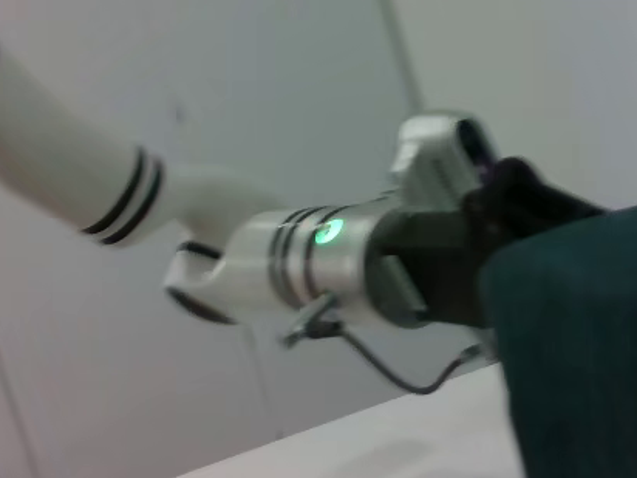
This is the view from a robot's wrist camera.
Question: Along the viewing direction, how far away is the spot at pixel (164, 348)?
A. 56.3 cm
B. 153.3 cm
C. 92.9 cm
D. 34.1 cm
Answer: B

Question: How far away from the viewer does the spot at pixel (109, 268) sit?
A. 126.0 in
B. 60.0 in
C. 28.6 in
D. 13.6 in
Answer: B

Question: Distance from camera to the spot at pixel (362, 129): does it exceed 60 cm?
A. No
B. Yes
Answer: B

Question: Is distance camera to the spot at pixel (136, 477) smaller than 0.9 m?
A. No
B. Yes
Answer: A

